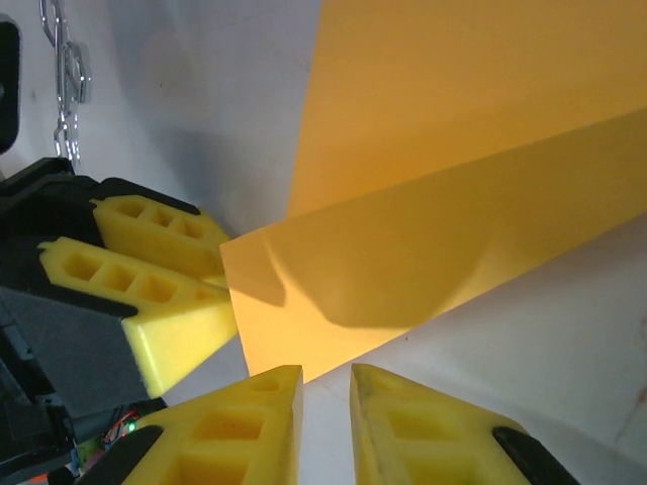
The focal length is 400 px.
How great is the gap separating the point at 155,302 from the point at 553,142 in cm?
11.1

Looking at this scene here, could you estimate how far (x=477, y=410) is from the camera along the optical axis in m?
0.07

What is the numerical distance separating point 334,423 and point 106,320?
0.09m

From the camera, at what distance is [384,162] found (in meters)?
0.10

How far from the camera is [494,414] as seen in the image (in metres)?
0.07

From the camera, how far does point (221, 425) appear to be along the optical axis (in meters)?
0.07

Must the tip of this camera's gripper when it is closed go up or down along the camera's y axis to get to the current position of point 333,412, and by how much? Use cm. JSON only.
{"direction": "down", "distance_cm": 2.9}

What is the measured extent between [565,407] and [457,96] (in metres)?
0.07

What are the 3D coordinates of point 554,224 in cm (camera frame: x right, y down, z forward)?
(4.1, -0.3, 7.0)

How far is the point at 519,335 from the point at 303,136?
8.1 centimetres

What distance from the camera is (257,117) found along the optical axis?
0.459 feet

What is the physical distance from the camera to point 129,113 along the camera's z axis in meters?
0.25

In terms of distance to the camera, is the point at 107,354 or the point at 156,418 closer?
the point at 156,418

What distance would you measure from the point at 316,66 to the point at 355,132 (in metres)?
0.02

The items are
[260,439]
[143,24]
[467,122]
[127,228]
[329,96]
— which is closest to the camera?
[260,439]

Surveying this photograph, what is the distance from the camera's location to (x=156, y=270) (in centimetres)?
13.1

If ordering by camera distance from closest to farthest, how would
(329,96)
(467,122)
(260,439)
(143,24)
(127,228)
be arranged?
(260,439), (467,122), (329,96), (127,228), (143,24)

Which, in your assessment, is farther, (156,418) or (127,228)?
(127,228)

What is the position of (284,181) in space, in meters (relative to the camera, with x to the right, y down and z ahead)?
(-0.013, -0.021, 0.136)

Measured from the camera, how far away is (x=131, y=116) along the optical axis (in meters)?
0.24

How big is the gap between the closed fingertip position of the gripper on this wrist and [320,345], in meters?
0.02

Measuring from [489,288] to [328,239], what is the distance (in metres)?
0.04

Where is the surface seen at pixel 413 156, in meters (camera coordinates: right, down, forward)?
(0.022, -0.020, 0.094)

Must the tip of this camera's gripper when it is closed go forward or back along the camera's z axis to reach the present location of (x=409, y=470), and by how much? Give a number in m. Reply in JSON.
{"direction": "back", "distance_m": 0.037}

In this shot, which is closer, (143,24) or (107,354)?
(107,354)

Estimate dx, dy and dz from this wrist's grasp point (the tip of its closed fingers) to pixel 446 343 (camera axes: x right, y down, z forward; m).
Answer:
(0.030, -0.008, 0.005)

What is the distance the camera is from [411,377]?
4.37 inches
